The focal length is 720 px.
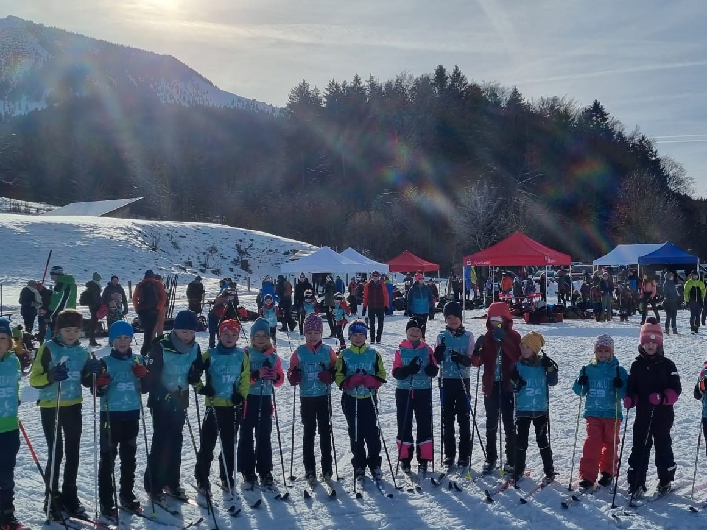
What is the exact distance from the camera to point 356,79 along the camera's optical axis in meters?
74.7

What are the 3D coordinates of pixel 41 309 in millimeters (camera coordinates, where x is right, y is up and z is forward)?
(-6838, -953, 17163)

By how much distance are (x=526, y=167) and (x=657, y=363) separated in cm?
6444

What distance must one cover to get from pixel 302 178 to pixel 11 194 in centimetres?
2628

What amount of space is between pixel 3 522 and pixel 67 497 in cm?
50

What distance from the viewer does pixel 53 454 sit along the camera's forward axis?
20.4ft

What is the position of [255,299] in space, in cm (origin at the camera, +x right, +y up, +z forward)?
(-393, -139, 3071)

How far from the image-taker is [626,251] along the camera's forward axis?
29.8 meters

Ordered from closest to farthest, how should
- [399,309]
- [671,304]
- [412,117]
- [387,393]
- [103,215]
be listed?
[387,393] < [671,304] < [399,309] < [103,215] < [412,117]

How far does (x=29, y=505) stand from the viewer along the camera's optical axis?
6681 millimetres

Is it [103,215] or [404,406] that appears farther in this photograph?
[103,215]

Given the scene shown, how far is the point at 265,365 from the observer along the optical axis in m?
6.92

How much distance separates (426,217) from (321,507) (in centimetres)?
5232

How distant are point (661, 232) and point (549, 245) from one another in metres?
9.08

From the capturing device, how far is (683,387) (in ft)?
35.2

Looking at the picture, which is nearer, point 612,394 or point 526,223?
point 612,394

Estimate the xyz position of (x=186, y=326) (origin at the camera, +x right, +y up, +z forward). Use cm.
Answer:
(-142, -52, 653)

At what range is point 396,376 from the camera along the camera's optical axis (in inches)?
278

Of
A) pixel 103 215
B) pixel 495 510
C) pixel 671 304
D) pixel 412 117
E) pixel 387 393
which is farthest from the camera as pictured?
pixel 412 117

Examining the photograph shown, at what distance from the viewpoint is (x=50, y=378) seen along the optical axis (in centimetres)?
604

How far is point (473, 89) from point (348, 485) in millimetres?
71089

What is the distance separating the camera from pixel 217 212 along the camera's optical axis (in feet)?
222

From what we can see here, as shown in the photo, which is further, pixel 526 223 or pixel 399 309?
pixel 526 223
